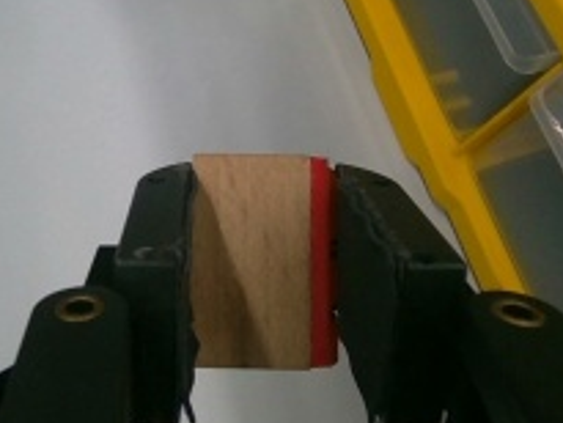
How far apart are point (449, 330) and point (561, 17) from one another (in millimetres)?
171

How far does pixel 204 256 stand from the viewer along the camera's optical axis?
0.091 meters

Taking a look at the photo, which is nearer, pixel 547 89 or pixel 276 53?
pixel 547 89

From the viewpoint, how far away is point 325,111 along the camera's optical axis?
314 millimetres

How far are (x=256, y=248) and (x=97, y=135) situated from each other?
0.704 ft

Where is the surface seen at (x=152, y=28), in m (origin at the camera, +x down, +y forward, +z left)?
(-0.098, 0.307, 0.069)

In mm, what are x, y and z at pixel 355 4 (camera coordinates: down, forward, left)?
(-110, 317, -39)

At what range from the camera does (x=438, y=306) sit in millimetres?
74

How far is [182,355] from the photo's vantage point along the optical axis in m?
0.073

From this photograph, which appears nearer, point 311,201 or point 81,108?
point 311,201

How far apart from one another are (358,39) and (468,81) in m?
0.079

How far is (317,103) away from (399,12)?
6.2cm

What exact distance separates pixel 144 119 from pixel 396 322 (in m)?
0.239

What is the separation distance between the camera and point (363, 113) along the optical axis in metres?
0.319

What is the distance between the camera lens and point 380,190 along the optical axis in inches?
3.60

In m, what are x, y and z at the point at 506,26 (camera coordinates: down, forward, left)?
(-0.069, 0.227, -0.082)

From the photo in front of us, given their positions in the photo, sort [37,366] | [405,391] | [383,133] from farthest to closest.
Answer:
[383,133]
[405,391]
[37,366]

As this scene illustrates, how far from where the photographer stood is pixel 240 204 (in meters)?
0.091

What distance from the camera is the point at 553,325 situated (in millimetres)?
71

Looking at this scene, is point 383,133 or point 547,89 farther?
point 383,133

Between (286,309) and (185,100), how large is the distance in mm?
225

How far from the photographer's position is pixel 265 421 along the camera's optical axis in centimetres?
26.3

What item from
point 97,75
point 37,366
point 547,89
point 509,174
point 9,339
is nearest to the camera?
point 37,366
